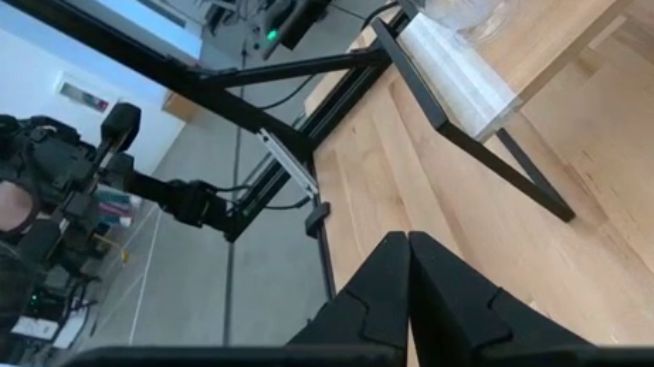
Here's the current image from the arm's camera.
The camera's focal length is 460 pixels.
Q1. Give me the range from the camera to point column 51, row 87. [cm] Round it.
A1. Approx. 482 centimeters.

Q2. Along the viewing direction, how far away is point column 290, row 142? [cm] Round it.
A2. Approx. 84 centimeters.

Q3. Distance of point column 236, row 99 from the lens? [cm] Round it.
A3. Approx. 78 centimeters.

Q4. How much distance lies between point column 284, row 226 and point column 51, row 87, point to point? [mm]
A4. Approx. 3518 millimeters.

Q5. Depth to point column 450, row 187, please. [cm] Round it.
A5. Approx. 53 centimeters.

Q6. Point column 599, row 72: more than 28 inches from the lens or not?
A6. No.

